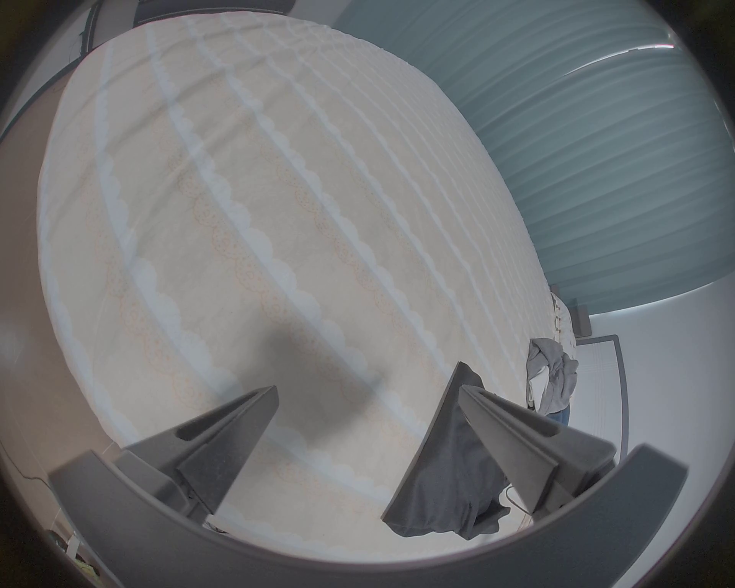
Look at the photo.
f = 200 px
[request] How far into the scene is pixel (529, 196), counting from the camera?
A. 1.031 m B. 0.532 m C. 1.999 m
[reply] A.
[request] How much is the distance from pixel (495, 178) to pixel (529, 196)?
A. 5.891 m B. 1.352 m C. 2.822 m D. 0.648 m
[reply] D.
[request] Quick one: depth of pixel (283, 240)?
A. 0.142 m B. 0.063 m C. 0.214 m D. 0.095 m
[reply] A.
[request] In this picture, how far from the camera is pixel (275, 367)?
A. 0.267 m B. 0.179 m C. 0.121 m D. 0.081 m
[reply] C.
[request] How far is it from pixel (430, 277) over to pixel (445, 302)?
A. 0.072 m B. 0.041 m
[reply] B.
